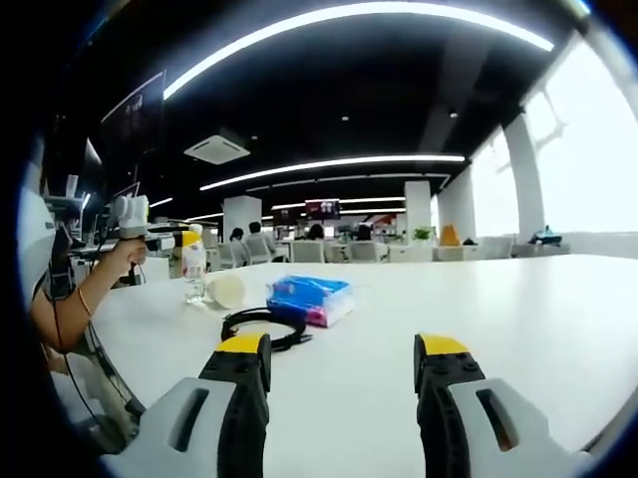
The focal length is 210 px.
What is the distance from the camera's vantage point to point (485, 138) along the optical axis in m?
2.53

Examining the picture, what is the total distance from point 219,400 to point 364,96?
2.97m

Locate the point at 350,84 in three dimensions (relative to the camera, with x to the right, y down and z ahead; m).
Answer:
(0.163, -1.904, 2.029)

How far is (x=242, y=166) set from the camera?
3.96 meters

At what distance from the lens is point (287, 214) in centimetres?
471.7

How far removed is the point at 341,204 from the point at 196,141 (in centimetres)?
343.7

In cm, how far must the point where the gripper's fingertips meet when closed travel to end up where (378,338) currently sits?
17.0

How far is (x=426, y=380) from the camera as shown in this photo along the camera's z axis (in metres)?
0.07

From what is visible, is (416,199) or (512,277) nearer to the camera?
(512,277)

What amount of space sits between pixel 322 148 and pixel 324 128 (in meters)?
0.64

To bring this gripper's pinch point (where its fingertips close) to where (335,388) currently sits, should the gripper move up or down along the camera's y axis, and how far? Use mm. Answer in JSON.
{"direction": "down", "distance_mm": 83}

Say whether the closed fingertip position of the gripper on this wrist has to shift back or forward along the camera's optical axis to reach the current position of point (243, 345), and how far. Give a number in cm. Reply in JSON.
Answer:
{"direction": "back", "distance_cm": 3.9}

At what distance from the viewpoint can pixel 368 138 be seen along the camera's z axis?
11.027 feet

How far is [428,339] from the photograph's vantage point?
9.4cm

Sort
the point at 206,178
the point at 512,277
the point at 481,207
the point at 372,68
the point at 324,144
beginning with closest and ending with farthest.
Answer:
the point at 512,277, the point at 372,68, the point at 481,207, the point at 324,144, the point at 206,178

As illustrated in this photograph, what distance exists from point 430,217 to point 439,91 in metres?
3.12

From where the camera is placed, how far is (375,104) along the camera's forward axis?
7.929 ft

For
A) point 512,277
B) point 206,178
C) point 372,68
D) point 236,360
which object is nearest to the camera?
point 236,360

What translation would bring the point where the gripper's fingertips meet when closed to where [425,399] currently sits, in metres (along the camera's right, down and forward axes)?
(0.024, 0.008, -0.068)

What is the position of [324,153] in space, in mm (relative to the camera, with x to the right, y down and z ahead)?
(-242, -1699, 3849)

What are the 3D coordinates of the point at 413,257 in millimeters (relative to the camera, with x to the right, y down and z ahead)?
(1165, 252, 3065)

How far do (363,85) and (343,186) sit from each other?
2951 millimetres

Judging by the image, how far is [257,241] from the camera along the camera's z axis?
311.6 centimetres

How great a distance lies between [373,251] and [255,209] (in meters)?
3.34

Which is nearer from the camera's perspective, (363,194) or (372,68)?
(372,68)

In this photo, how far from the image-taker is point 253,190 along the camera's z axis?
16.490 feet
